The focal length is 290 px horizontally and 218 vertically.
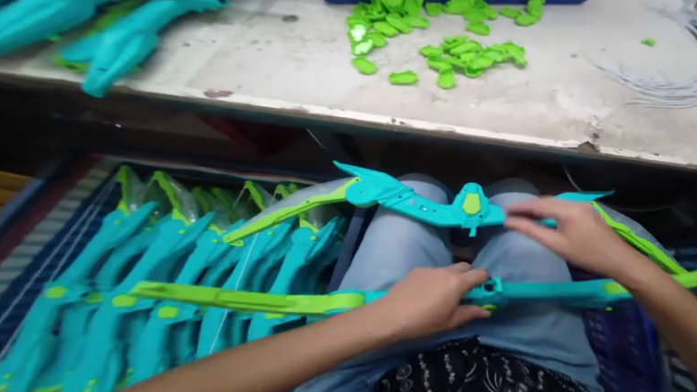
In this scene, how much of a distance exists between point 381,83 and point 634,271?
39.5 cm

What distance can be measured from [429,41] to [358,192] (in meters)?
0.321

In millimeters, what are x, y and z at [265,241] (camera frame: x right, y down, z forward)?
(-158, 122, 731)

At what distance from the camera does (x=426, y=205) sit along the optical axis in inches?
15.86

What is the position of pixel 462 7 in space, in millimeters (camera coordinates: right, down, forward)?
(172, -409, 402)

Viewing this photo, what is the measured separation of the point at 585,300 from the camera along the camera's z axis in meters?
0.301

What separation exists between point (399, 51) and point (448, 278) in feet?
1.330

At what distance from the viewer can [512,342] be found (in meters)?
0.333

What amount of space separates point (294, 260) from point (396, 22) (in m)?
0.585

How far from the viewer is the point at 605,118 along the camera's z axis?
0.293 meters

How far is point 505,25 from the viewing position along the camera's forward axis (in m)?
0.382

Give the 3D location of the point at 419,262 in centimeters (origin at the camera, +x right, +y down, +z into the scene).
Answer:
(9.7, 12.4, 41.1)

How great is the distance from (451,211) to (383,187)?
0.353ft

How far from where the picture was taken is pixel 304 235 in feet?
2.184

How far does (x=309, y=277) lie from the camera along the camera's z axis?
0.736 metres

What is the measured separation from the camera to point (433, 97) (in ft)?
1.181

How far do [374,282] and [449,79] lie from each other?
376 millimetres

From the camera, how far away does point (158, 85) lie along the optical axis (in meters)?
0.442
